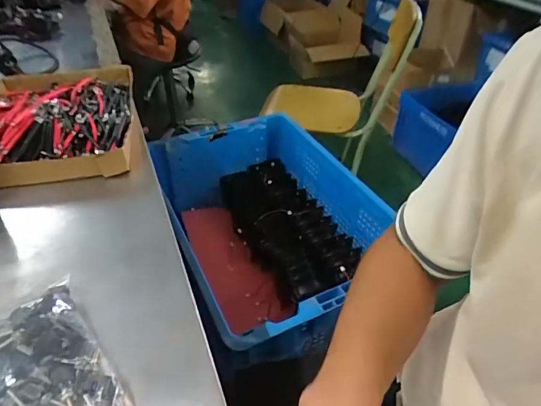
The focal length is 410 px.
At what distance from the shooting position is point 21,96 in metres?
0.749

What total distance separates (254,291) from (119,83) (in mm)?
496

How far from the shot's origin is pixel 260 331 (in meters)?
0.573

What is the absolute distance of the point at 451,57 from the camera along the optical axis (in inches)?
76.74

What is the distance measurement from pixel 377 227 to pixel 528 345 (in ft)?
1.745

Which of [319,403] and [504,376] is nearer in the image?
[319,403]

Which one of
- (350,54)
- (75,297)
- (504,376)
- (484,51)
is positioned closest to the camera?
(504,376)

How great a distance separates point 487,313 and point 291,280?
20.27 inches

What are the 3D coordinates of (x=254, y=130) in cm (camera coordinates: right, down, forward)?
(-4.0, -18.3, 103.2)

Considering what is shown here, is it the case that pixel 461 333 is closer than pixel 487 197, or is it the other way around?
pixel 487 197

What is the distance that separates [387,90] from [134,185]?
91.0 cm

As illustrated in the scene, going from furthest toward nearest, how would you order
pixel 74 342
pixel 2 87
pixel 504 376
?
pixel 2 87, pixel 74 342, pixel 504 376

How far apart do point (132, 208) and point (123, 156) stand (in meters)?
0.071

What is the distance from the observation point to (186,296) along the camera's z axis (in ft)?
1.371

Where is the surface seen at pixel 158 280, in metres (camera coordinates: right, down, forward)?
(-0.120, 0.083, 0.437)

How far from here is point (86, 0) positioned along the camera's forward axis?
158.0 cm

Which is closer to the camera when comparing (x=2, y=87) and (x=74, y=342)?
(x=74, y=342)

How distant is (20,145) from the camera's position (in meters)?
0.570

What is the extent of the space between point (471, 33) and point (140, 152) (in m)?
1.924

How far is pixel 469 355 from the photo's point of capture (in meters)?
0.342

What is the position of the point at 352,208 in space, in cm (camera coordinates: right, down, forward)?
(17.6, 1.2, 86.7)

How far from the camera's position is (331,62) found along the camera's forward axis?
2.399 meters

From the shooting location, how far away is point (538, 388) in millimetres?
281
